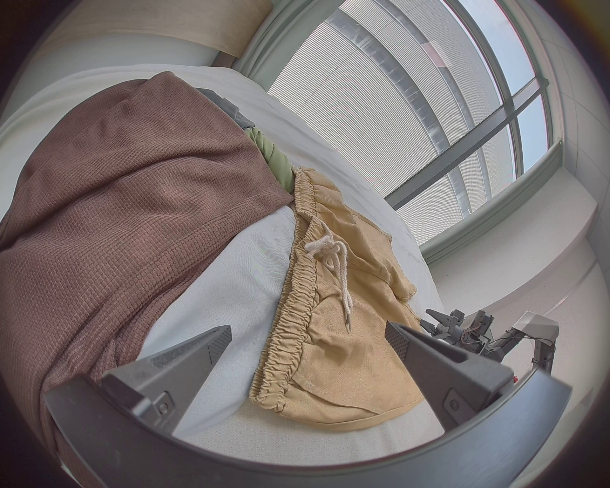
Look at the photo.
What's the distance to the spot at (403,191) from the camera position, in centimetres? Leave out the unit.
131.6
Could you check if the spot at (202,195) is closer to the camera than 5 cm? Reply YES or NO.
NO
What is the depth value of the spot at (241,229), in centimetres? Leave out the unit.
13.0
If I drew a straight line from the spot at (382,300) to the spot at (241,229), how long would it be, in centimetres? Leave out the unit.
26.0
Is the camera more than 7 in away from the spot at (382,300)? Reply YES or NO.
YES
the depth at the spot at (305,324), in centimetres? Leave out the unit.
13.5
